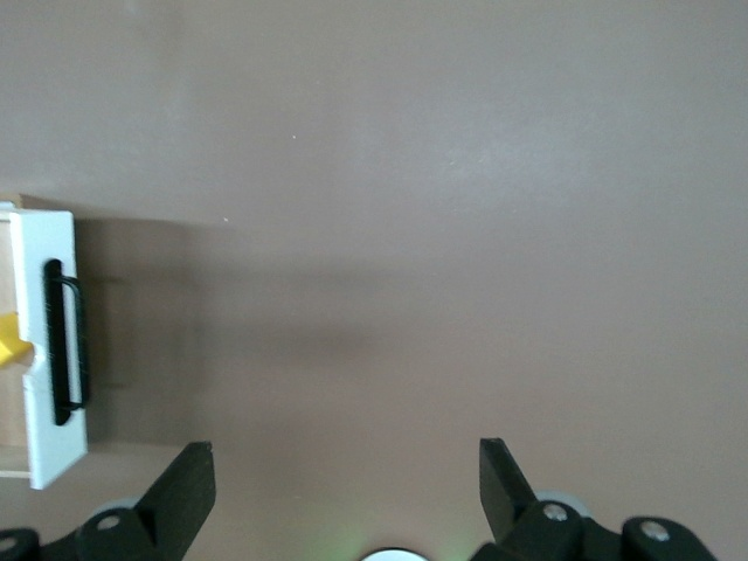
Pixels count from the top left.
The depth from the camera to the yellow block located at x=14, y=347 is 53.4 centimeters.
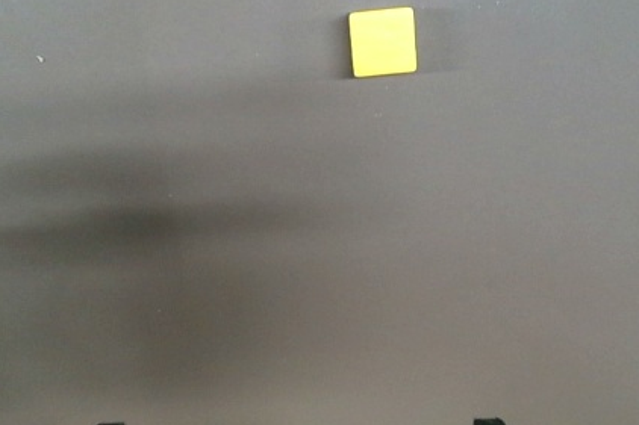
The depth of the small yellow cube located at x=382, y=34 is 46.8 centimeters.
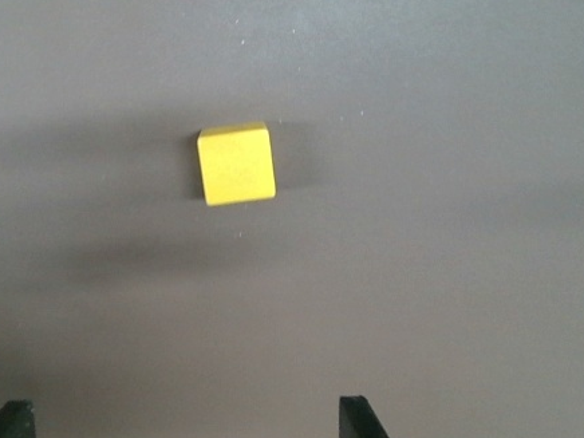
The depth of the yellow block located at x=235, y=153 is 36.8 centimeters.
